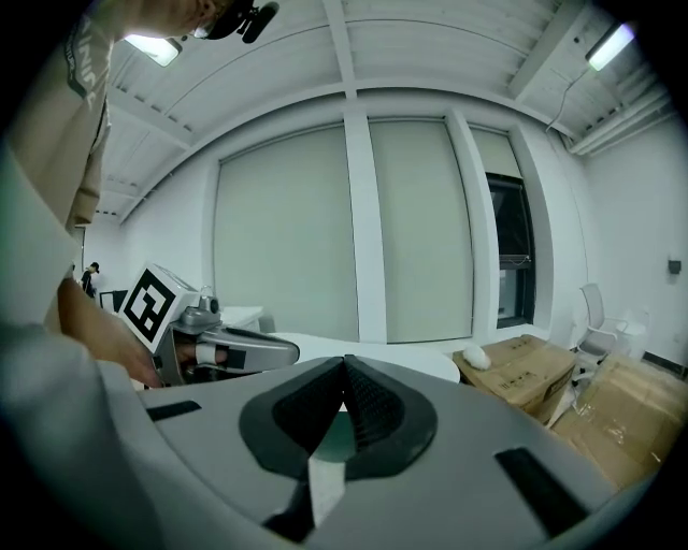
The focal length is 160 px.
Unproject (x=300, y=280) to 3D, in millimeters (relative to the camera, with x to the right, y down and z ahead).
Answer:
(-386, 46, 1349)

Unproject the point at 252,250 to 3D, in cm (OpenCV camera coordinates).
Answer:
(-88.5, -23.3, 140.3)

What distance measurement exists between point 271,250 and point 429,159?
1.60 metres

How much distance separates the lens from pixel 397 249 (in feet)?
4.07

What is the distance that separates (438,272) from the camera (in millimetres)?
1196

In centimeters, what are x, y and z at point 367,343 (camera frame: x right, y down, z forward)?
(15.4, 49.9, 114.2)

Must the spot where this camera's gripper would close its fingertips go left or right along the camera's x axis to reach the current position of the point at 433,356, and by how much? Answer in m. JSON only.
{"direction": "right", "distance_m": 0.569}

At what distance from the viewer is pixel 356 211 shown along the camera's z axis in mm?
1111

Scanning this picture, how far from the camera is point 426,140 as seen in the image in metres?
1.12

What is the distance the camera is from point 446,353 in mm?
1020

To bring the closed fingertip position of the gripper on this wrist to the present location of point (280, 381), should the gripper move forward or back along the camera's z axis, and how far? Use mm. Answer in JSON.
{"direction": "back", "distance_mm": 35}

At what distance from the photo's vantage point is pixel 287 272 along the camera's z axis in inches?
53.61

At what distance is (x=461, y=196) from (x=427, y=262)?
658 millimetres

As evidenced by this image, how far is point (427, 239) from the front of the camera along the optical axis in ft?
3.92

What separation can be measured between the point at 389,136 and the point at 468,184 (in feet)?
2.60

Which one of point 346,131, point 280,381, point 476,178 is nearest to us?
point 280,381

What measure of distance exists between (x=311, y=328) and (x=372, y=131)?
186.1 centimetres

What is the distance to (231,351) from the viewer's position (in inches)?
5.35

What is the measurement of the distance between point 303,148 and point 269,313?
5.181ft

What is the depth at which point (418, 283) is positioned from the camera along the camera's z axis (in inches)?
48.29

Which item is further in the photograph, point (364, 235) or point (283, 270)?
point (283, 270)

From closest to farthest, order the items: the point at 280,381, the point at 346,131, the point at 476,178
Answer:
the point at 280,381, the point at 476,178, the point at 346,131

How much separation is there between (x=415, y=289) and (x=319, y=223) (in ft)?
3.08

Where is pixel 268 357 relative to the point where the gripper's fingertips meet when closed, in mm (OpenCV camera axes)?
(-75, 33, 45)

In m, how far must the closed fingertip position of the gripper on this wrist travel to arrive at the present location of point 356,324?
1.25

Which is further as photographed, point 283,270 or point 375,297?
point 283,270
